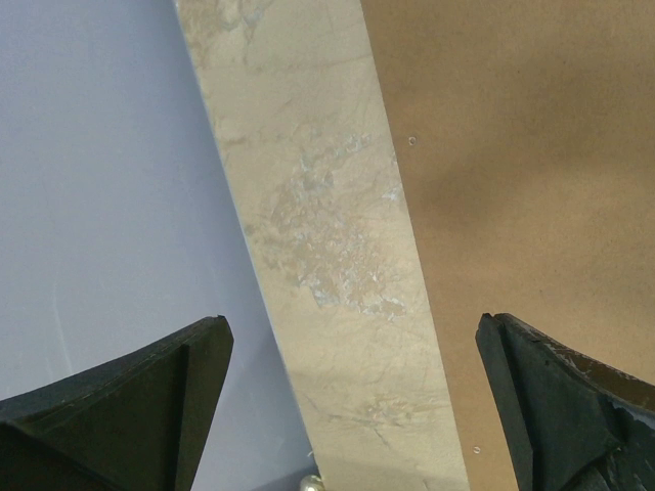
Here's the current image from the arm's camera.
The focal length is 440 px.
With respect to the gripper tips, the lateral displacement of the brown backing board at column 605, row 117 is 0.104m right.
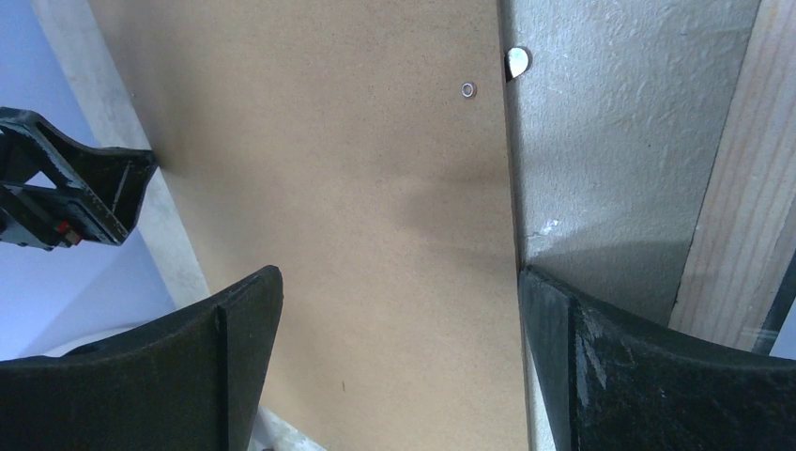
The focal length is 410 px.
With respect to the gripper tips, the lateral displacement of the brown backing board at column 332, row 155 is 0.032m left.
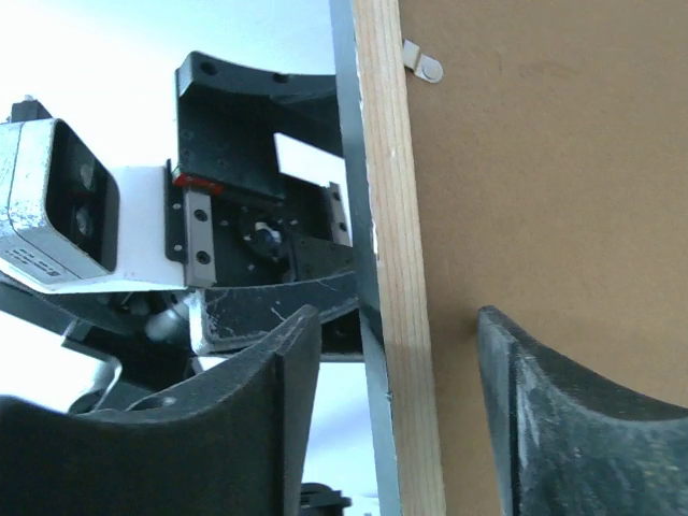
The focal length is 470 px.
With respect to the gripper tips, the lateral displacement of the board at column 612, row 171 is 0.077m right.
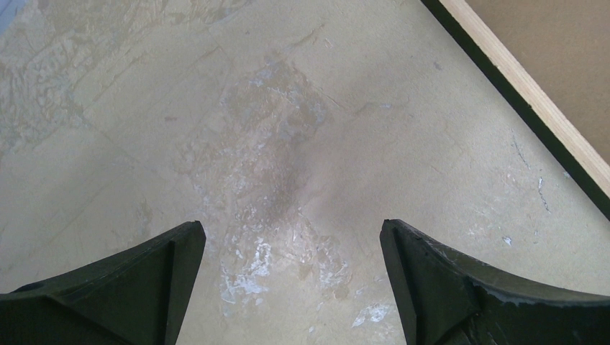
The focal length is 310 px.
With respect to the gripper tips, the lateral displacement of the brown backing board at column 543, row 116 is 0.193m right.
